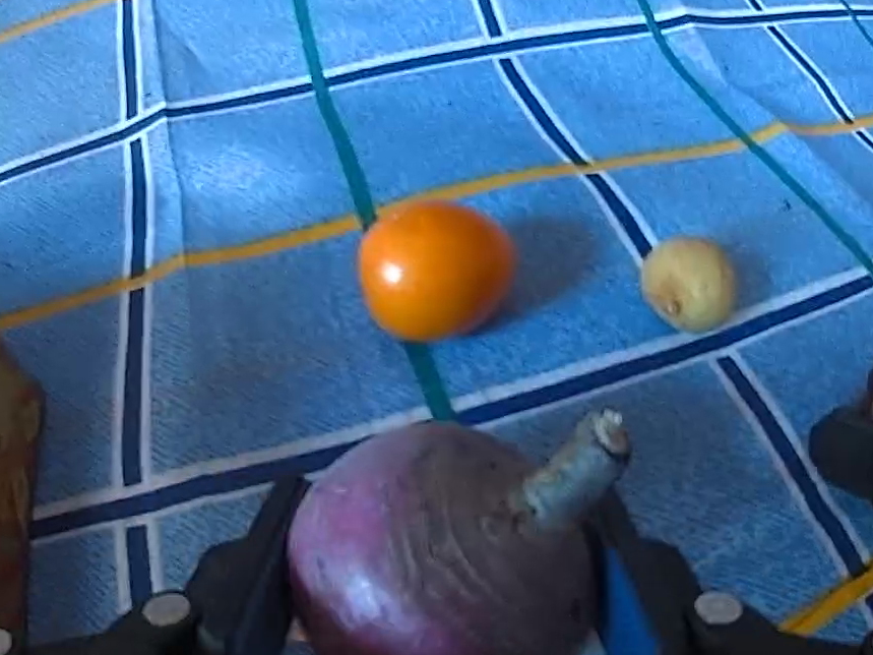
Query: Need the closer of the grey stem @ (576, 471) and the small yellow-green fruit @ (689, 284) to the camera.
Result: the grey stem
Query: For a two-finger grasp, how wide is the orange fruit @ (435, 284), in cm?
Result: 4.0 centimeters
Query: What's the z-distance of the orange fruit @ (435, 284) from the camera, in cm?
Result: 14.3 centimeters
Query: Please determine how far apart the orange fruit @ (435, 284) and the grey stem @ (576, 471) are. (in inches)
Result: 2.8 inches
